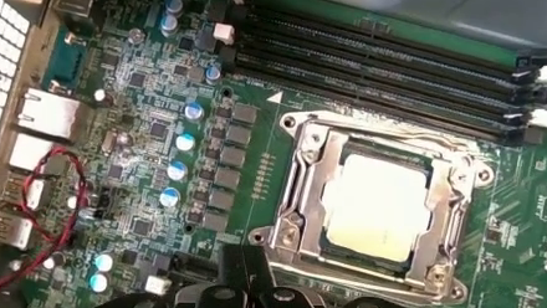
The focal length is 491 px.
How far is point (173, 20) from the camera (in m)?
0.230
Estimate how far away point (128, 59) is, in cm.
23.7
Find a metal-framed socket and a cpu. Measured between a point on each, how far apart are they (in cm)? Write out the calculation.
Metal-framed socket: pixel (301, 200), depth ≈ 22.3 cm
Cpu: pixel (377, 207), depth ≈ 22.0 cm
Gap in the image plane ≈ 3.4 cm
Depth gap = 22.3 − 22.0 = 0.3 cm
Distance = √(gap in the image plane² + depth gap²) = √(3.4² + 0.3²) = 3.4 cm
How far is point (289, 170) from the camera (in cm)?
22.8
